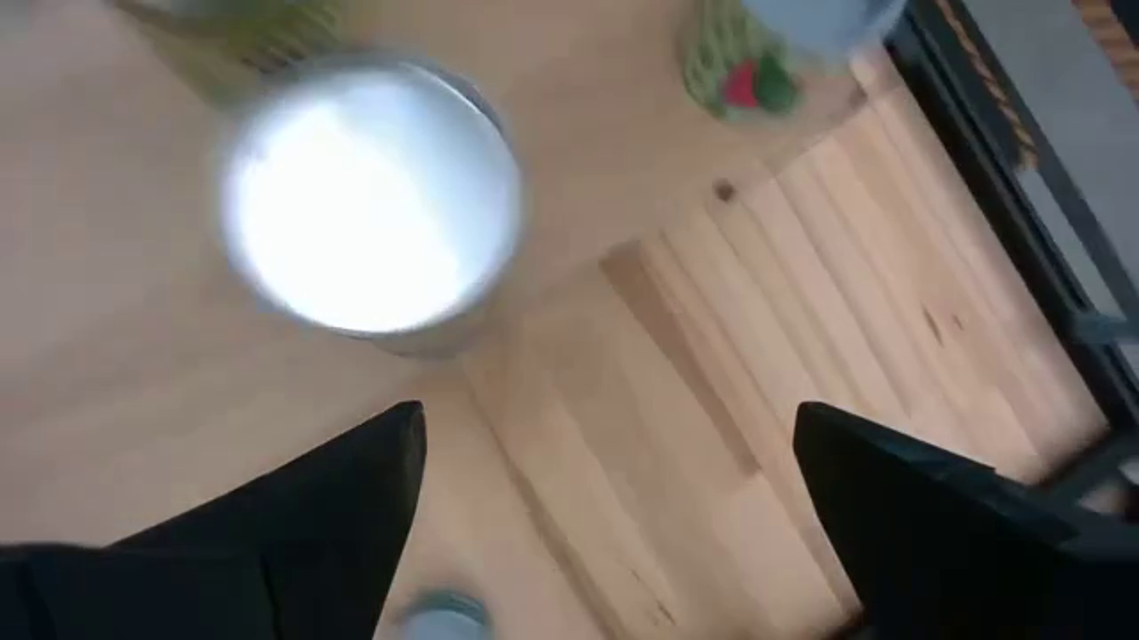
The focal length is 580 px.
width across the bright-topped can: 2.6 inches
